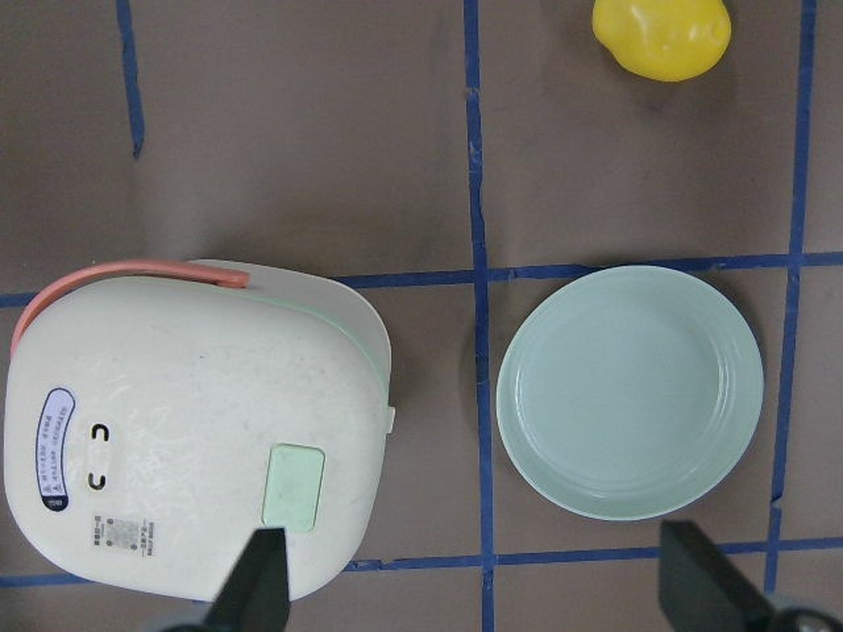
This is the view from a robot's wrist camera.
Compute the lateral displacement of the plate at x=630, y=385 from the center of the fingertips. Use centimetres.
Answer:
right: 14.6
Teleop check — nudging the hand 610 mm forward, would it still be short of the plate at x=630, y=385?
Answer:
No
